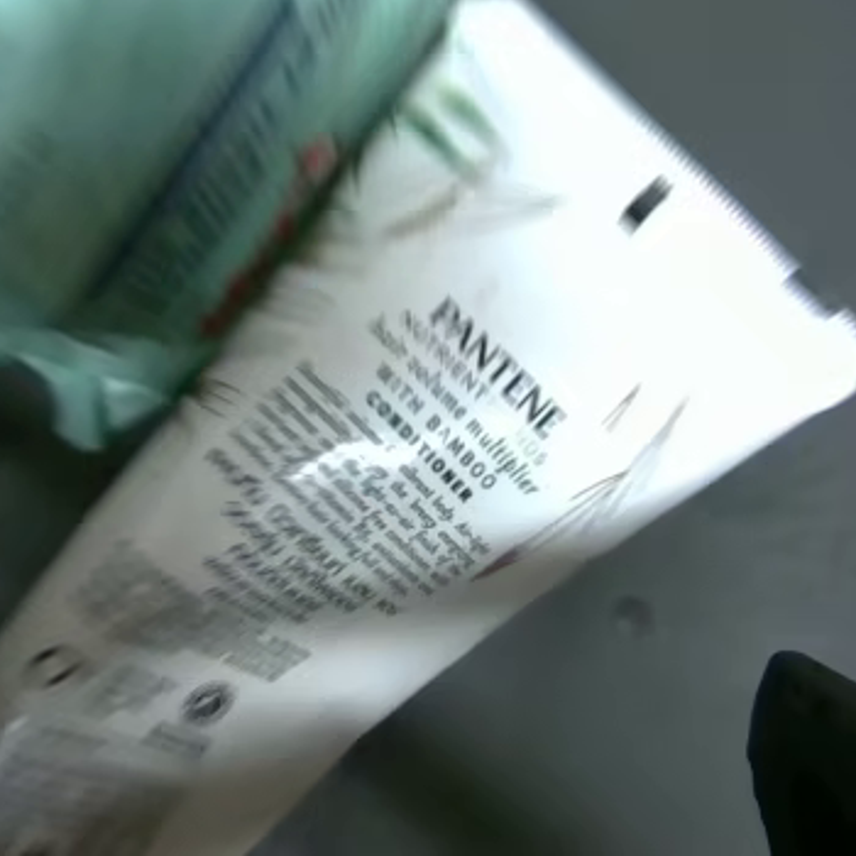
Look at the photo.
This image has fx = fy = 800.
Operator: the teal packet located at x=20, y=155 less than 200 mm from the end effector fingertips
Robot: Yes
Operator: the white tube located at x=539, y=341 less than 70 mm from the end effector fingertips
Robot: Yes
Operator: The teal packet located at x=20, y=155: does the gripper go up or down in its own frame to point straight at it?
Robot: Up
